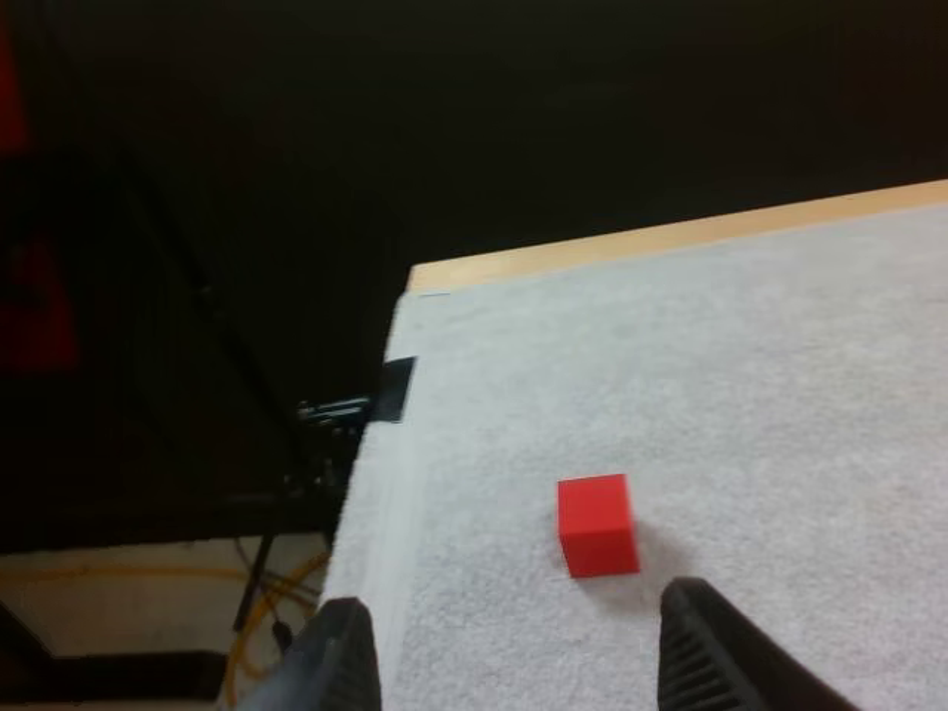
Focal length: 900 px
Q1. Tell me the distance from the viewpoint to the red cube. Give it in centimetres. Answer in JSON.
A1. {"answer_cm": 47.0}

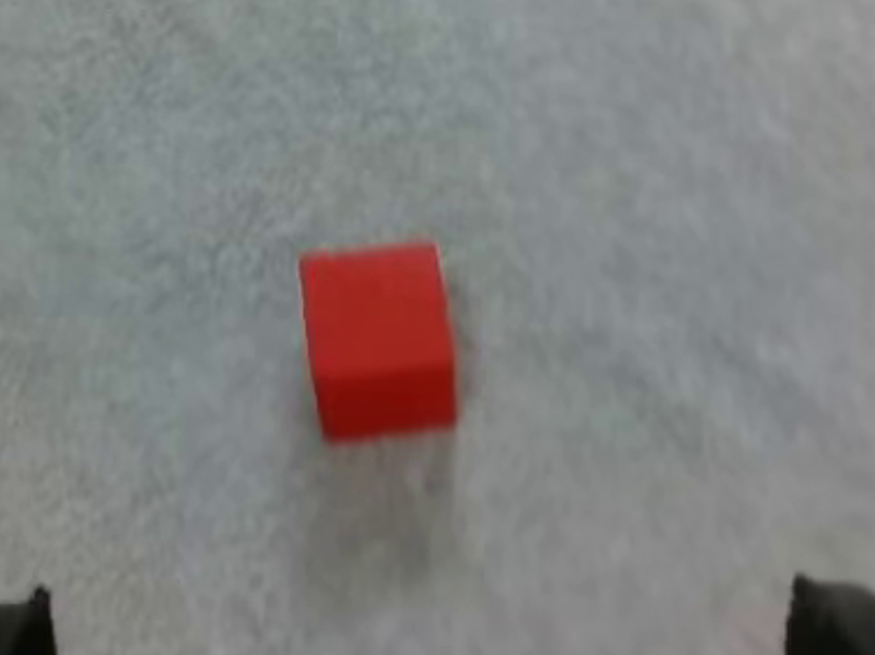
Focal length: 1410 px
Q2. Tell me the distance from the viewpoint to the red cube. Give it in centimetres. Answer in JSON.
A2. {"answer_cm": 37.7}

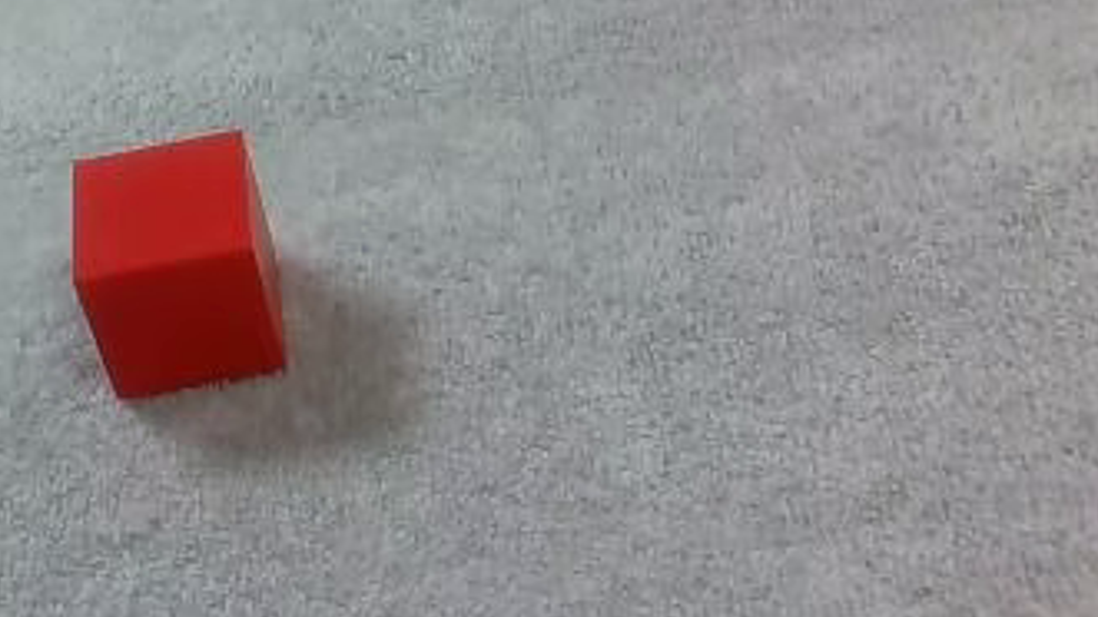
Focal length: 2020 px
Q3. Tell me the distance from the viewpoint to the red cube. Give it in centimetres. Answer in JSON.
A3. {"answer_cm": 42.0}

